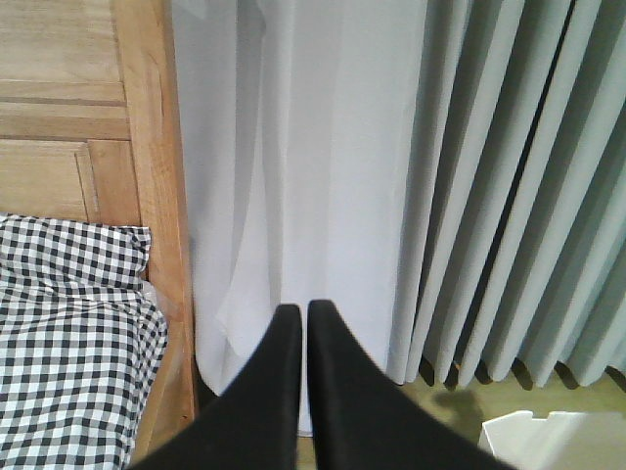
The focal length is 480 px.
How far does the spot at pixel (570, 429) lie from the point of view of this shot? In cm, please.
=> The camera is 69.9 cm from the spot at pixel (570, 429).
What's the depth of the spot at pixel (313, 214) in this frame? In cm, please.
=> Approximately 89.1 cm.
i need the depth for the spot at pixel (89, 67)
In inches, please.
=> 27.0 in.
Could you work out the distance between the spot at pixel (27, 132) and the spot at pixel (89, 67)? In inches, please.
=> roughly 5.7 in
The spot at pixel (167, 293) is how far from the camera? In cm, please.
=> Around 86.1 cm.
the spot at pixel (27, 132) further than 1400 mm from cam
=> no
